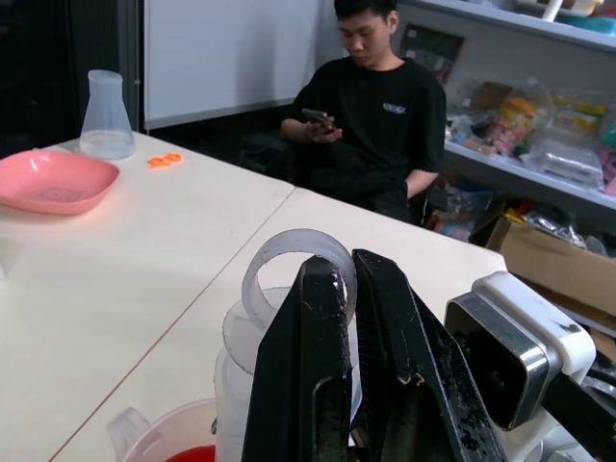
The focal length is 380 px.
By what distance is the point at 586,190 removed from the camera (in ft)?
4.34

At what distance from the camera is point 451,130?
4.938ft

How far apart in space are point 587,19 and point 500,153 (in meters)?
0.49

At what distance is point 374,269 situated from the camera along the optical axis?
0.09 m

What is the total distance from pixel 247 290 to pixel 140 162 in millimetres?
635

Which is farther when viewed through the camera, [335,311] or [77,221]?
[77,221]

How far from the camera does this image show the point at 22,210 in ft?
1.54

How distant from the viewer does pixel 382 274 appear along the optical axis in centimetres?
8.3

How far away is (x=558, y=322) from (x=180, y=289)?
37.2cm

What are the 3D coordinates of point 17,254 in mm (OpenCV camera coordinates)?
(-314, 25, 409)

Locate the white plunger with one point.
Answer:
(294, 261)

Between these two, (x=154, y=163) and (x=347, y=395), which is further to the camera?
(x=154, y=163)

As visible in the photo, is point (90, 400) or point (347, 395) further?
point (90, 400)

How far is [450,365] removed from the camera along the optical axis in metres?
0.07

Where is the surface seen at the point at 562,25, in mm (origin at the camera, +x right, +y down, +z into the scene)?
(841, -678, 1239)

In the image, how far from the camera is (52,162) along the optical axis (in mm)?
543

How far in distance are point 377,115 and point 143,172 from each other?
768 millimetres

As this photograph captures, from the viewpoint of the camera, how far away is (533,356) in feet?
0.42
